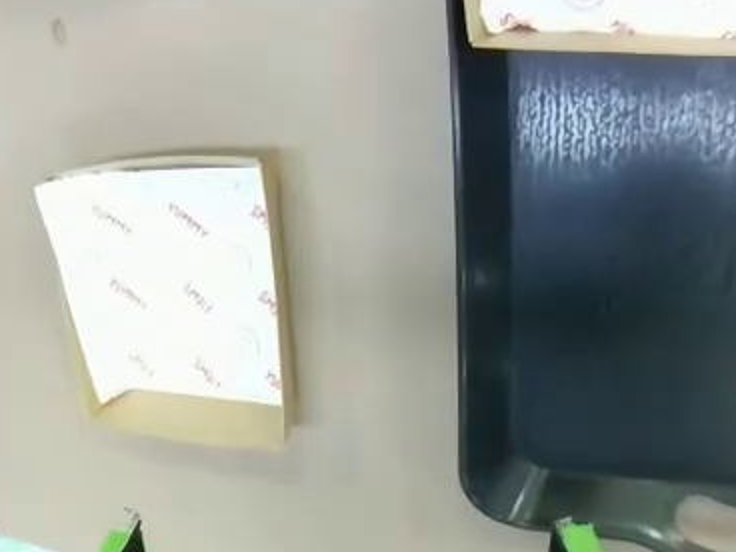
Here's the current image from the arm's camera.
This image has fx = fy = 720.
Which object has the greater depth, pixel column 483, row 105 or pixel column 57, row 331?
Looks like pixel column 57, row 331.
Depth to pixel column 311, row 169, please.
Its depth is about 340 mm.
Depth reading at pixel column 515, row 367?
It's 324 mm away.
